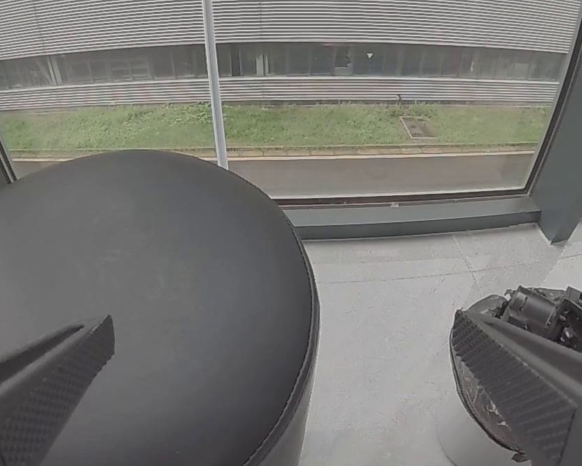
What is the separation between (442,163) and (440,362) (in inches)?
17.95

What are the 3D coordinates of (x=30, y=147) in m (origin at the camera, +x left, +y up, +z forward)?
(0.639, 0.177, 0.738)

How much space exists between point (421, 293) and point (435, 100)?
41.4cm

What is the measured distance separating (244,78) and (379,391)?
62.5 cm

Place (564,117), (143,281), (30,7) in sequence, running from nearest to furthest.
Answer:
(143,281) → (30,7) → (564,117)

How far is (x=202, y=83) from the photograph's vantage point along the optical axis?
68.7 cm

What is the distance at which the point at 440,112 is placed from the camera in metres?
0.736

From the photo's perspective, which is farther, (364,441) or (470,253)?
(470,253)

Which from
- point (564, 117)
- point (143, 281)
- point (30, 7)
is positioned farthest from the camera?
point (564, 117)

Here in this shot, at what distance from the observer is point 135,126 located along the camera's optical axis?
717mm

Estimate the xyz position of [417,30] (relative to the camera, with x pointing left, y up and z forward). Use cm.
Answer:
(-25.4, 38.3, 60.3)

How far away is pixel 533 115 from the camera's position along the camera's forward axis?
752mm

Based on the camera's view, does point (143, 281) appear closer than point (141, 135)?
Yes

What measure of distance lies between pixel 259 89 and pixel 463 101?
0.456 meters

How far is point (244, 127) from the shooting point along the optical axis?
0.736 m

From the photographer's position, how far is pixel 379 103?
2.342ft

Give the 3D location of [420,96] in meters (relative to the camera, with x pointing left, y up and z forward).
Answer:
(-0.283, 0.281, 0.705)

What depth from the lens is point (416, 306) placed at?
729 millimetres

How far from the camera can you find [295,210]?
86.5 cm

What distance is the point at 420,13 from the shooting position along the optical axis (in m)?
0.579

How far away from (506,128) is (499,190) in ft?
0.606

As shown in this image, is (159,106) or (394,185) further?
(394,185)

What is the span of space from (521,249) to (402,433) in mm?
539
